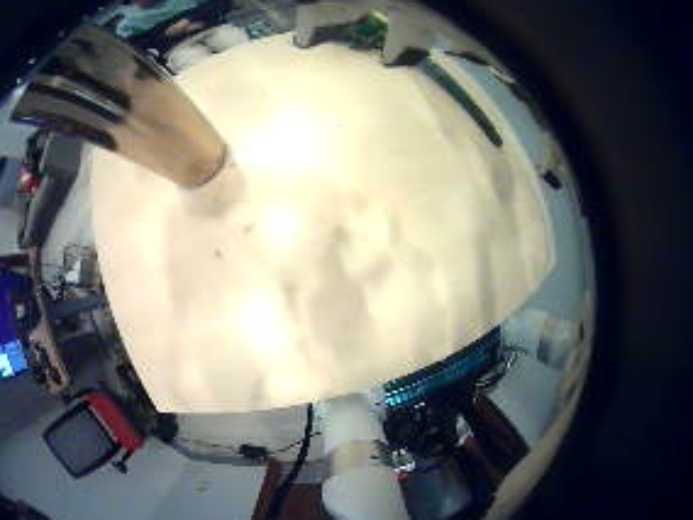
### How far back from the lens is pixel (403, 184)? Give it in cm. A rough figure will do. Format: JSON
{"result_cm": 28}

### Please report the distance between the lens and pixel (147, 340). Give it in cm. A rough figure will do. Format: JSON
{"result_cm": 17}

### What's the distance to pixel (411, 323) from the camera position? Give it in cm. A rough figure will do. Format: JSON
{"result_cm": 28}

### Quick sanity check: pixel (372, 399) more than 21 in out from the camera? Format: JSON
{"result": false}

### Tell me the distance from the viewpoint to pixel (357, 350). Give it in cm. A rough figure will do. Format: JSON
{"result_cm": 26}

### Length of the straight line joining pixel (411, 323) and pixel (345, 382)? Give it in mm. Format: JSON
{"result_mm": 133}

